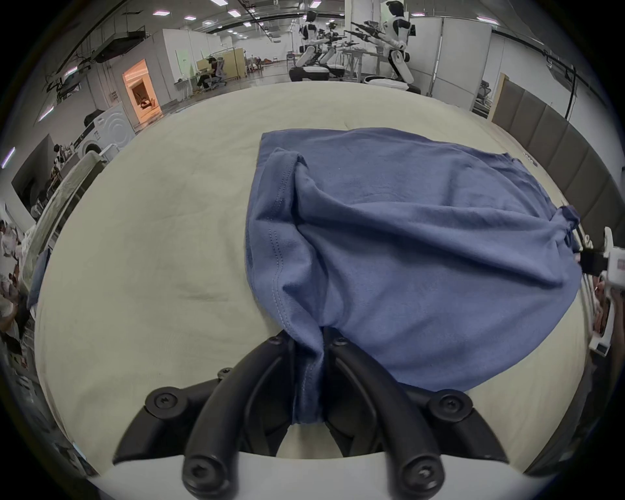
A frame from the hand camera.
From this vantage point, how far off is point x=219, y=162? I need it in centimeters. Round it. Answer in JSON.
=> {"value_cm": 19}
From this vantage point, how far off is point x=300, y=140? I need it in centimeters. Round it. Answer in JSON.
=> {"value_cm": 22}
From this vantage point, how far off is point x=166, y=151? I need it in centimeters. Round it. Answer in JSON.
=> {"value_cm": 25}
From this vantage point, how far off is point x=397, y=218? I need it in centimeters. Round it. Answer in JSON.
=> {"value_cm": 16}
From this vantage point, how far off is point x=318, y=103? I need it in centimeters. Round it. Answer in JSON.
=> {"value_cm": 32}
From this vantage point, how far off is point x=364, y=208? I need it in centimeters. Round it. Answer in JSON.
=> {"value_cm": 16}
